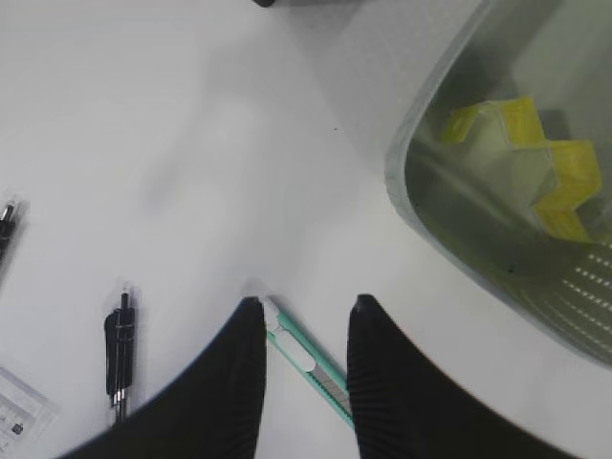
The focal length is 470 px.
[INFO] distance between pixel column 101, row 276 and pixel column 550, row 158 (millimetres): 263
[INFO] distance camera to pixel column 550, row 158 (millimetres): 268
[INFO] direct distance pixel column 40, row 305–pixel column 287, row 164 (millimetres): 161
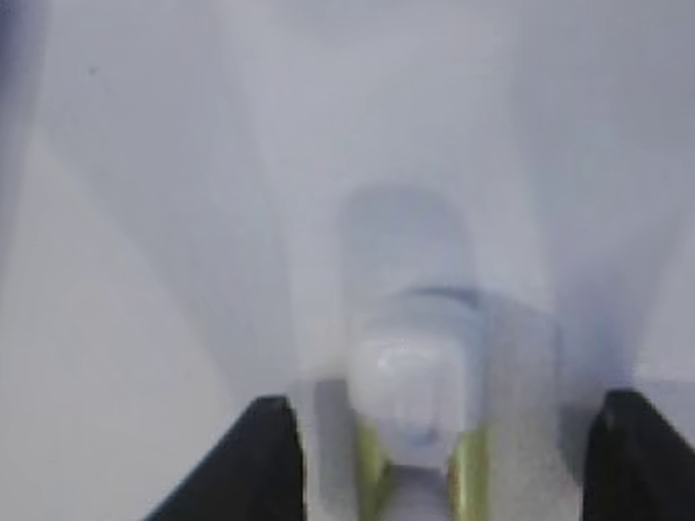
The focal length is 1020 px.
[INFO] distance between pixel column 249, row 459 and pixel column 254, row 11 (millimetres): 46
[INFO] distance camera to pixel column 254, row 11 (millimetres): 107
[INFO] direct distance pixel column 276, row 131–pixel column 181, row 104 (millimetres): 11
